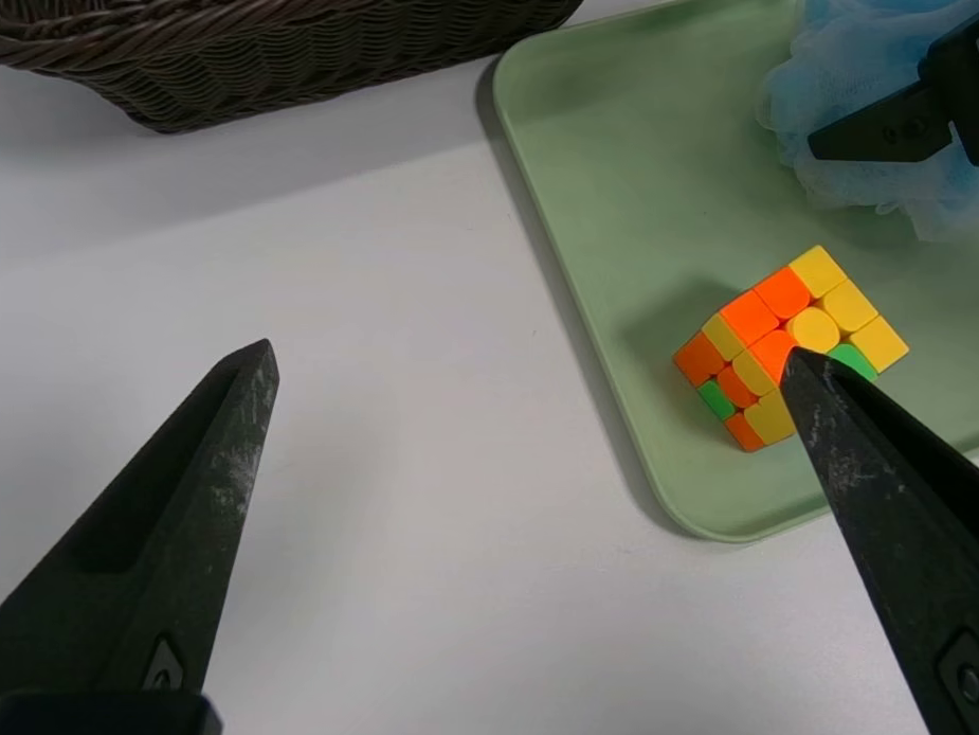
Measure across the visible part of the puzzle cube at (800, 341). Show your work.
True size ≈ 7.5 cm
Edge pixels: (707, 406), (865, 298)
Apparent size = sqrt((865 - 707)^2 + (406 - 298)^2) = 191 px
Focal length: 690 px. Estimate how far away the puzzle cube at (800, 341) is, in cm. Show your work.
Depth = focal length * true size / apparent size = 690 * 7.5 / 191 = 27.1 cm
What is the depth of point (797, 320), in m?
0.262
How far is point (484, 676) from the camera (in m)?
0.275
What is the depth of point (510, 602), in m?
0.283
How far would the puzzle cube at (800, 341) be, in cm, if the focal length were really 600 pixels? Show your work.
Depth = focal length * true size / apparent size = 600 * 7.5 / 191 = 23.6 cm
